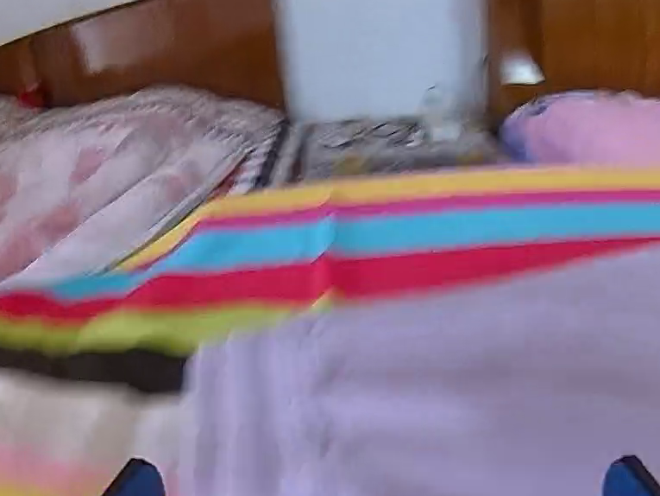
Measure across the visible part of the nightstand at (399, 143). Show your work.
True span ≈ 50.3 cm
Edge pixels: (299, 152), (489, 136)
Span in the image = sqrt((489 - 299)^2 + (152 - 136)^2) = 191 px
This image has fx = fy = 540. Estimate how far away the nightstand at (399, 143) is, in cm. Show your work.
Depth = focal length * true span / span in the image = 540 * 50.3 / 191 = 142.2 cm
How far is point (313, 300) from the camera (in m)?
0.380
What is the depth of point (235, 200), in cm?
55.2
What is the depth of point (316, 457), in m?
0.198
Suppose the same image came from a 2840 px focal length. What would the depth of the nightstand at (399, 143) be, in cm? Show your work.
Depth = focal length * true span / span in the image = 2840 * 50.3 / 191 = 747.9 cm
